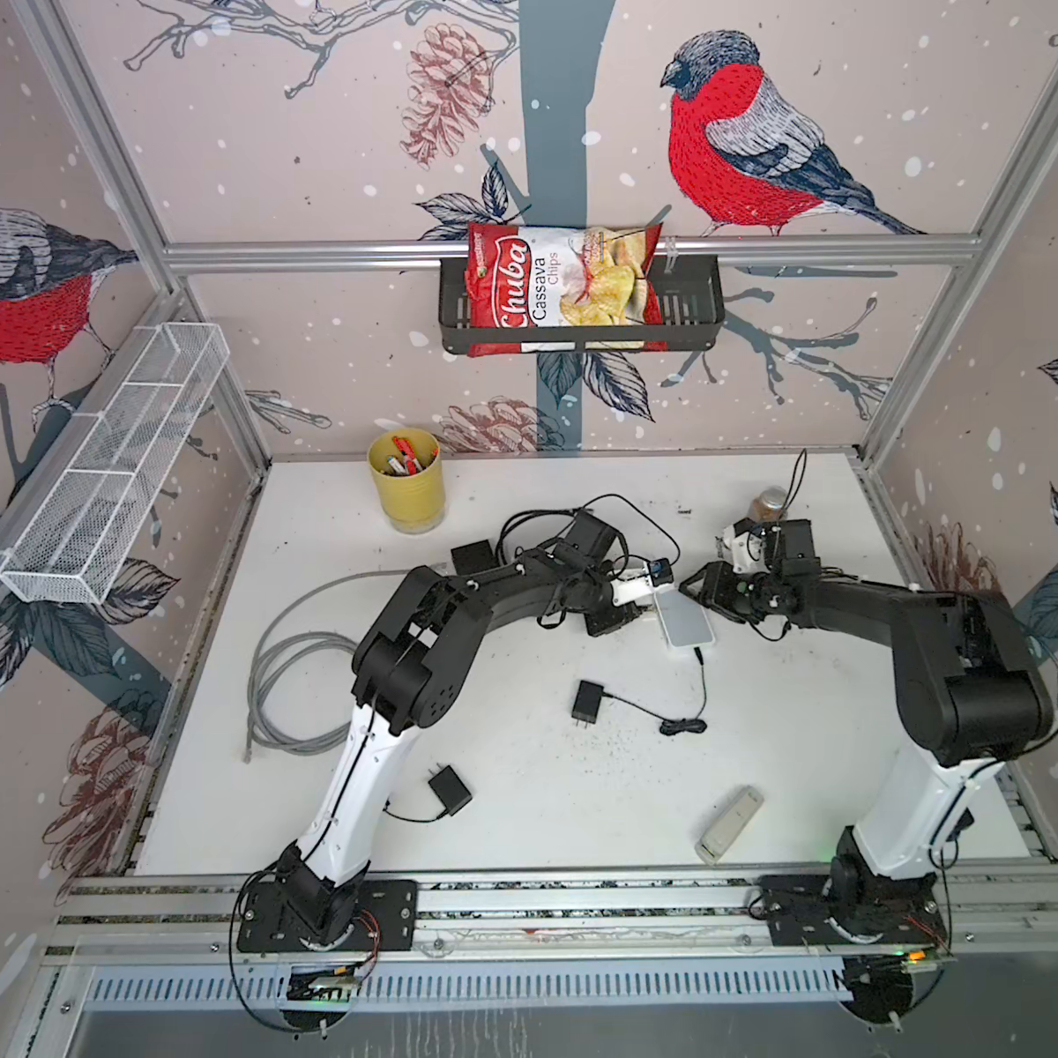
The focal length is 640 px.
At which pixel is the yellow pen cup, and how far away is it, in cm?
(406, 464), 105.9 cm
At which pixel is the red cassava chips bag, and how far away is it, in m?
(516, 275), 0.888 m
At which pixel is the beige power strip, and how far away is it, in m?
(741, 809), 0.790 m
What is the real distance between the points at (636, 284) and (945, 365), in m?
0.568
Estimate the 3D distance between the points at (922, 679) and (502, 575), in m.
0.401
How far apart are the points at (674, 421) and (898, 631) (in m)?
0.735
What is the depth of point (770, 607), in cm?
77.6
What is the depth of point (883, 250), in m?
0.939
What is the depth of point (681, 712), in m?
0.907
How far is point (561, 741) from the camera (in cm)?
89.0
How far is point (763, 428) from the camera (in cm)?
123.5
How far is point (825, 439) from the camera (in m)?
1.252
